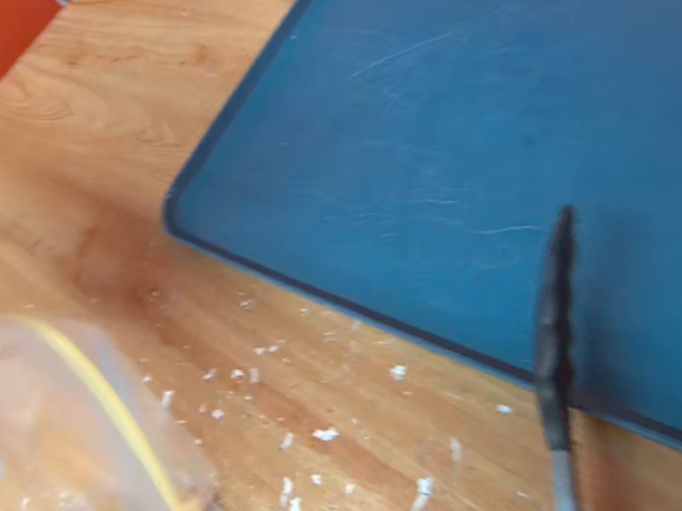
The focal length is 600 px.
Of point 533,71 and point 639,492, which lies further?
point 533,71

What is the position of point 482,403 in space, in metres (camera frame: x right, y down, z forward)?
(0.060, 0.061, 0.273)

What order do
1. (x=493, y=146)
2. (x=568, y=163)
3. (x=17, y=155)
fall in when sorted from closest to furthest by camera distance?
(x=568, y=163) → (x=493, y=146) → (x=17, y=155)

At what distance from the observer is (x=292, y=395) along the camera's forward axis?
306 mm

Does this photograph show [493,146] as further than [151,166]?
No

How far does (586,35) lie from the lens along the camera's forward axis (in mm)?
357

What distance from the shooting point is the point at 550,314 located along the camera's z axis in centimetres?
24.8

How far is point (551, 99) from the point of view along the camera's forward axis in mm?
342

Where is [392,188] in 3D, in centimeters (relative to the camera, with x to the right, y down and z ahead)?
(2.7, -3.5, 35.0)

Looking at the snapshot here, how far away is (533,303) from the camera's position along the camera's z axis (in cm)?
28.6

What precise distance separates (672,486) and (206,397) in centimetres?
21.5

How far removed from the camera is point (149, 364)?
350 mm

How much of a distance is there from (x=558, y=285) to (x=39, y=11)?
0.705m

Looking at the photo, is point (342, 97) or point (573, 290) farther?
point (342, 97)

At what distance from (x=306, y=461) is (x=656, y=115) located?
0.231 metres

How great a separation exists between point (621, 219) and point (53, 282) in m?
0.367

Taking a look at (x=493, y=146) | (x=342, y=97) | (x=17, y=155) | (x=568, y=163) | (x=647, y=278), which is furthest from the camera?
(x=17, y=155)

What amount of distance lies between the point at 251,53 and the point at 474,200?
0.806 feet

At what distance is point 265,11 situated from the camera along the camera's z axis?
50.6 cm

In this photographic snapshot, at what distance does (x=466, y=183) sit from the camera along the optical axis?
33.3cm

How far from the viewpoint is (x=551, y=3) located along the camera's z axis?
14.97 inches

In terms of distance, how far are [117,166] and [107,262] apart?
9.3 centimetres

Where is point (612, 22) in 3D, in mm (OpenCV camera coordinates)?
(146, -119, 354)
